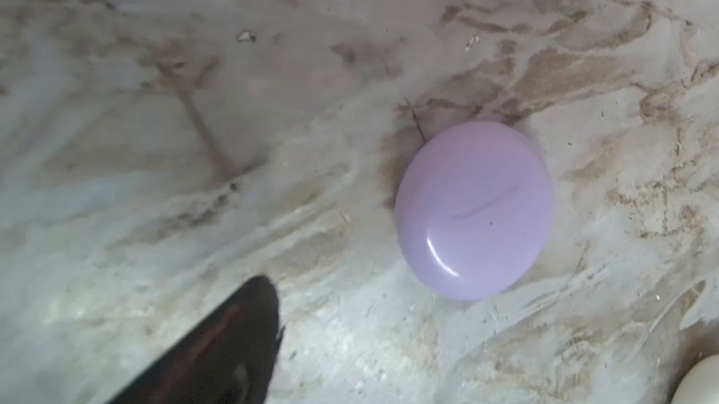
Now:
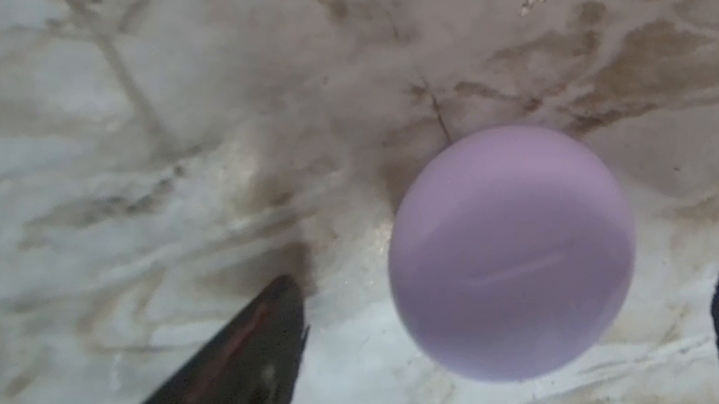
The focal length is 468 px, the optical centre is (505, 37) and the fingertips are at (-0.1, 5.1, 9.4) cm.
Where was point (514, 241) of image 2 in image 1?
[483, 188]
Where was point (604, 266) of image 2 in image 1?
[537, 197]
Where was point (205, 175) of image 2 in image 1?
[253, 188]
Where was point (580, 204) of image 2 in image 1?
[517, 163]
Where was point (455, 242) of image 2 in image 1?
[448, 194]
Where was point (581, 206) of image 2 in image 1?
[518, 164]
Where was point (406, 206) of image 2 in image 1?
[403, 187]
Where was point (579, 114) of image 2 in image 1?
[506, 113]
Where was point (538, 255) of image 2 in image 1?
[498, 195]
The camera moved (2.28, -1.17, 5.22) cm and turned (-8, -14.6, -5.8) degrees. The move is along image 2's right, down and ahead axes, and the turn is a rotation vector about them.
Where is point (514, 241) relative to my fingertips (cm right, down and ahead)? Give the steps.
Match in image 1: (483, 188)
Lens distortion: small
With the camera's turn undone = (483, 188) rotated by (8, 14.6, 5.8) degrees = (591, 123)
Shift in y = 123 - 241 = -118 px
Pixels from centre = 123 - 37 = 86 px
Depth = (focal length * move down - pixels from centre * move ahead) / shift = (468 * (-1.17) - 86 * 5.22) / (-118) = (-547.56 - 448.92) / (-118) = -996.48 / (-118) = 8.4 cm
Right of the camera ≈ 0.2 cm
Down from the camera ≈ 3.4 cm
Offset = (right, down, depth) - fingertips = (0.2, 3.4, 8.4) - (-0.1, 5.1, 9.4) = (0.3, -1.7, -1.0) cm
Between the fingers? no
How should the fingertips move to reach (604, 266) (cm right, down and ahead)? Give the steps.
Match in image 1: (537, 197)
Lens distortion: small
With the camera's turn undone = (537, 197) rotated by (8, 14.6, 5.8) degrees = (644, 141)
Shift in y = 141 - 266 = -125 px
Pixels from centre = 141 - 37 = 104 px
Depth = (focal length * move down - pixels from centre * move ahead) / shift = (468 * (-1.17) - 104 * 5.22) / (-125) = (-547.56 - 542.88) / (-125) = -1090.44 / (-125) = 8.7 cm
Right of the camera ≈ 1.8 cm
Down from the camera ≈ 4.0 cm
Offset = (right, down, depth) - fingertips = (1.8, 4.0, 8.7) - (-0.1, 5.1, 9.4) = (1.9, -1.1, -0.7) cm
Between the fingers? maybe
